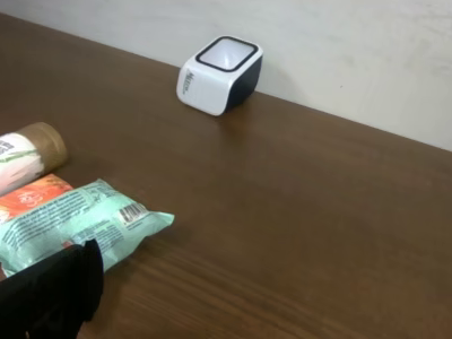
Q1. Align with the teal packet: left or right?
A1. Left

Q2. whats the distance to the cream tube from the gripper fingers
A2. 12.1 in

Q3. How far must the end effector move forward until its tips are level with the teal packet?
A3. 6.2 in

